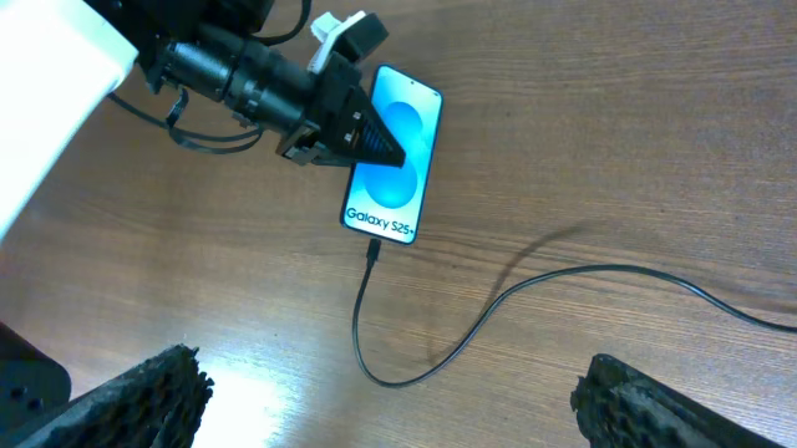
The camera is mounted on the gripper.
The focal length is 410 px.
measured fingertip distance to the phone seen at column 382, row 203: 28 centimeters
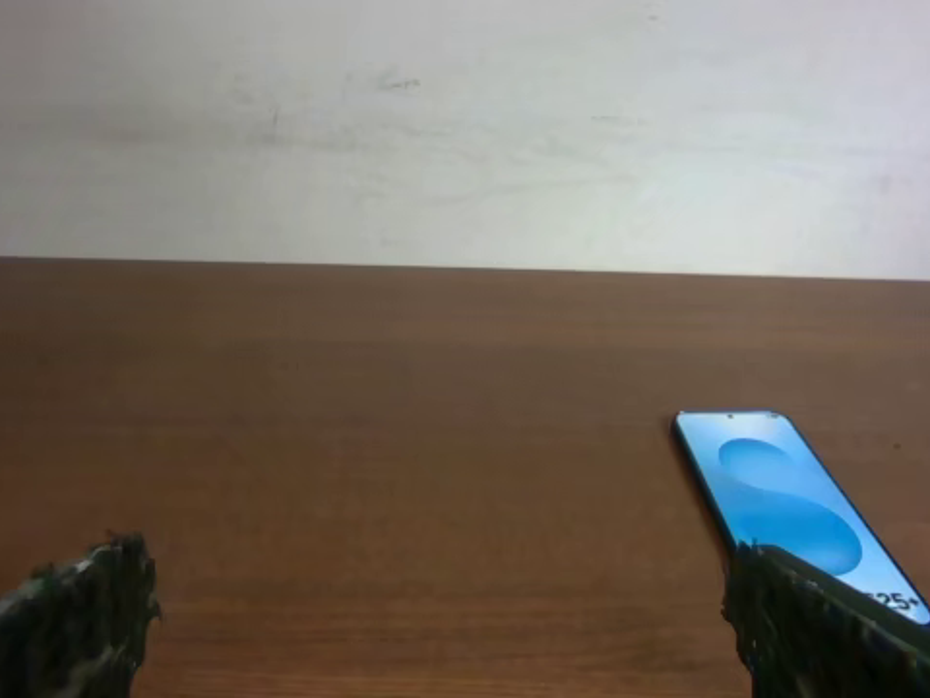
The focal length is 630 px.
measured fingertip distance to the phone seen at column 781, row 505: 31 centimeters
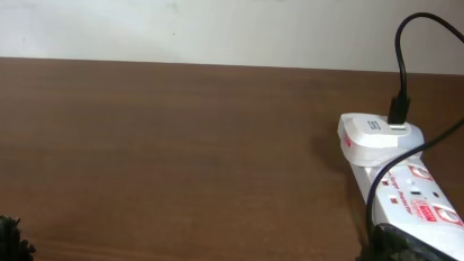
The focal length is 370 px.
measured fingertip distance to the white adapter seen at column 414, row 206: 28 centimeters
